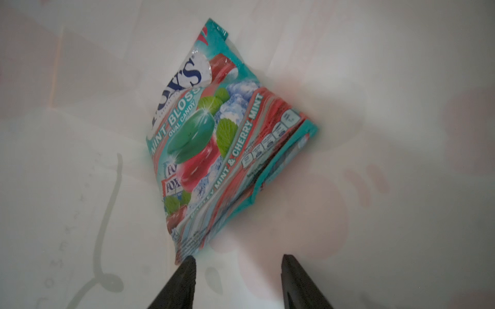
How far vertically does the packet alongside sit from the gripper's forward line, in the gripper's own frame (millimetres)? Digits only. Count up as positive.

52

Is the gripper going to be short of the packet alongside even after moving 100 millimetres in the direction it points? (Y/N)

N

